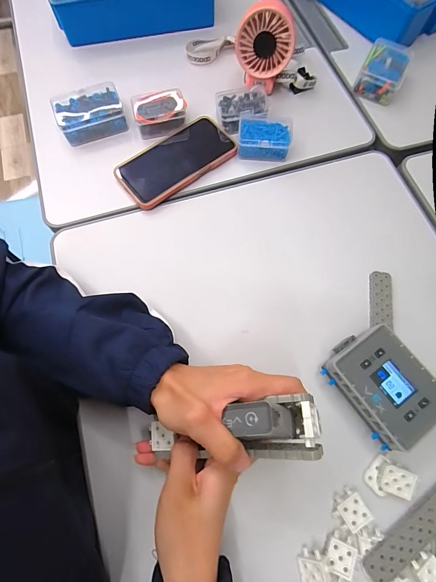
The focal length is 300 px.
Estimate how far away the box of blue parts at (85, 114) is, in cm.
44.8
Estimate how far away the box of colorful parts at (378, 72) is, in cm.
48.4
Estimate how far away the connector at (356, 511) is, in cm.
29.0
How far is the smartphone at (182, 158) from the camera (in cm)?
43.5
